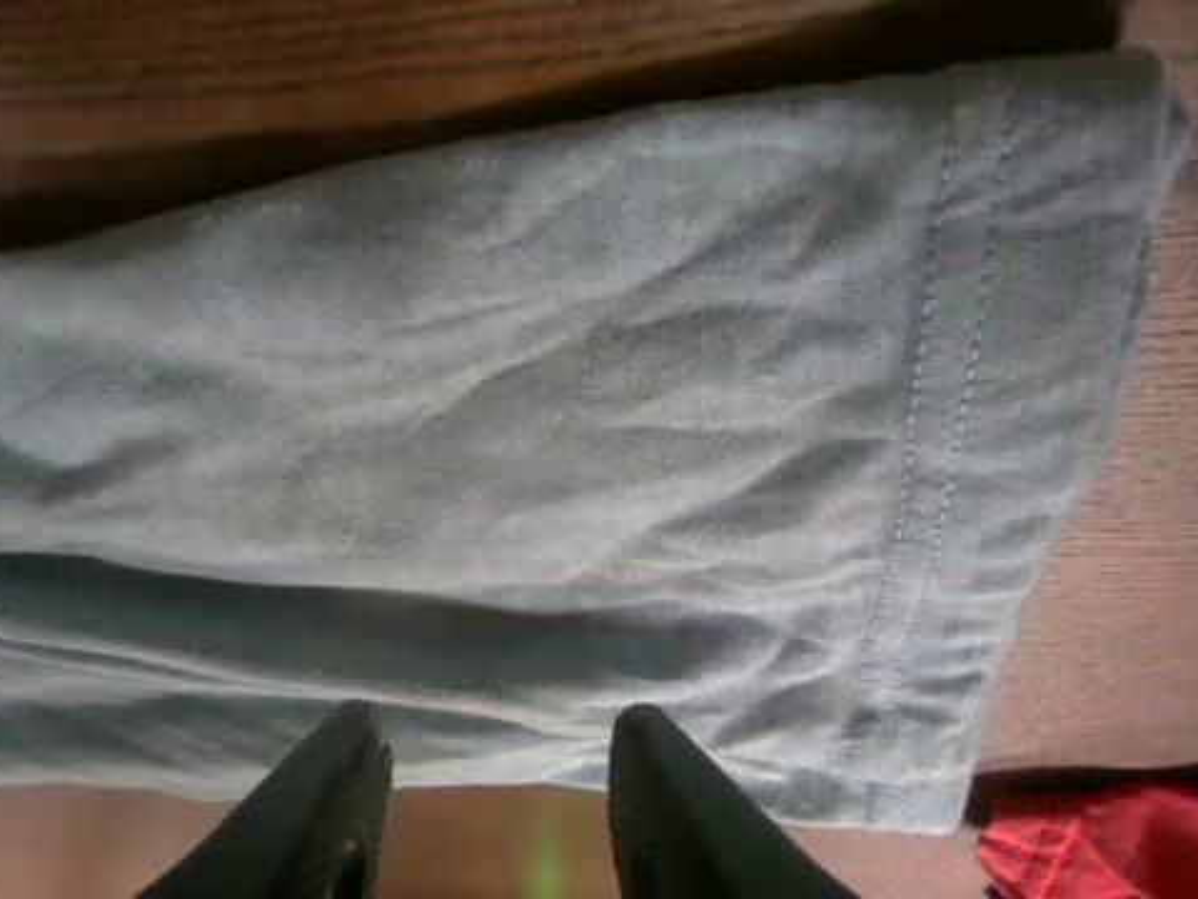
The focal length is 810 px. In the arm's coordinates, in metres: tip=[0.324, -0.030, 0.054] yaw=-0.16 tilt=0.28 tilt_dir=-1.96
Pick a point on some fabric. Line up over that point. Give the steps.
Fabric: at (515, 433)
Where the gripper would land: (517, 445)
Error right in the picture ≈ 0.000 m
Error up in the picture ≈ 0.002 m
Picture right, in the arm's axes = (cos(yaw), sin(yaw)) = (cos(-0.16), sin(-0.16)) = (0.987, -0.159)
Picture up, in the arm's axes = (-sin(yaw), cos(yaw)) = (0.159, 0.987)
Move = error right × picture right + error up × picture up = 0.000 × (0.987, -0.159) + 0.002 × (0.159, 0.987) = (0.000, 0.002) m
New position = tip + move = (0.324, -0.030) + (0.000, 0.002) = (0.324, -0.028) m
Length of the move = √(0.000² + 0.002²) = 0.002 m
Lined up already (within 0.02 m)? 0.002 < 0.02, so yes
